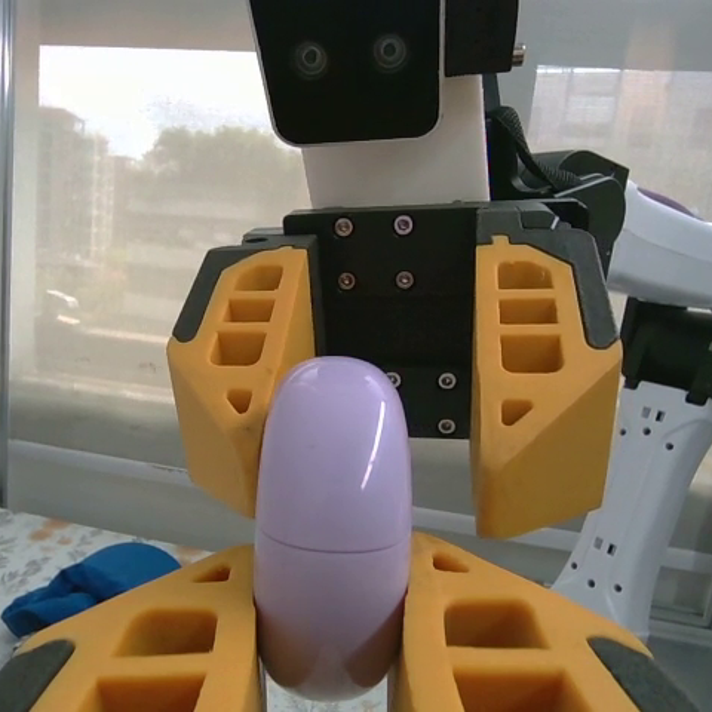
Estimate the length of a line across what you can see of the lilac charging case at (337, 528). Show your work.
Real size ≈ 1.9 cm
Endpoints: (257, 525), (410, 532)
Size in the image = sqrt((410 - 257)^2 + (532 - 525)^2) = 153 px
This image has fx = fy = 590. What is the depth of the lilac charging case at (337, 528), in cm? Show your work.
Distance = focal length * real size / size in the image = 590 * 1.9 / 153 = 7.3 cm
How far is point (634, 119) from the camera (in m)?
0.715
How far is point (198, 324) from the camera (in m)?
0.122
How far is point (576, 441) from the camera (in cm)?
9.7
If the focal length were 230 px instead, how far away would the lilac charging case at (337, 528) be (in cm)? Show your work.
Distance = focal length * real size / size in the image = 230 * 1.9 / 153 = 2.9 cm
